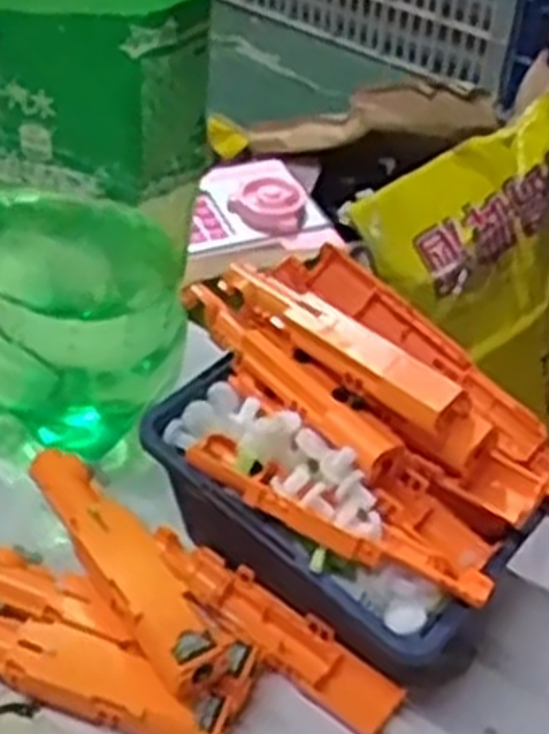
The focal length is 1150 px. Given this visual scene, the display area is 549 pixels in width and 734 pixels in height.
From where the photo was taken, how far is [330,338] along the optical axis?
459 millimetres

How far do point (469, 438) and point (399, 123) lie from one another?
15.68 inches

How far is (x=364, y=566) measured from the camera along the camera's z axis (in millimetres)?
426

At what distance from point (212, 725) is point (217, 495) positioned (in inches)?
3.09

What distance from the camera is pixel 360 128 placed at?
806 mm

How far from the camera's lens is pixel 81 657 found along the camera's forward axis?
42.8 cm

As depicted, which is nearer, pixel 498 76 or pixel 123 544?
pixel 123 544

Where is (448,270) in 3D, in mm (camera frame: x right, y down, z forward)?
(93, -52, 614)

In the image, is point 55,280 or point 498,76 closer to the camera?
point 55,280

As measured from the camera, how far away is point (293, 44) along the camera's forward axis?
2.077 m

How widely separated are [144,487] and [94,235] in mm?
114

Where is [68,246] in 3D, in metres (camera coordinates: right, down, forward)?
(-0.094, -0.055, 0.519)

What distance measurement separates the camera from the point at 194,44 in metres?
0.390

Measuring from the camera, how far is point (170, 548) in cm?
48.6

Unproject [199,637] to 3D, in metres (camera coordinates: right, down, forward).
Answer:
(-0.026, 0.094, 0.417)

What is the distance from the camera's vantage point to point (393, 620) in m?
0.425

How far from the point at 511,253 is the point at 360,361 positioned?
0.742 ft

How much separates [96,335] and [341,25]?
1725 mm

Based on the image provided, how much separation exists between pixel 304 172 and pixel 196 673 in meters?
0.493

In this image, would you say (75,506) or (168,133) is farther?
(75,506)

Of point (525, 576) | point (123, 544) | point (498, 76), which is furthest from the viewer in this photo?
point (498, 76)

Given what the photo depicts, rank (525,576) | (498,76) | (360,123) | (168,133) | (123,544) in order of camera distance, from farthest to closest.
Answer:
(498,76)
(360,123)
(525,576)
(123,544)
(168,133)

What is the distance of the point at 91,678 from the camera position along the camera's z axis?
0.422 m
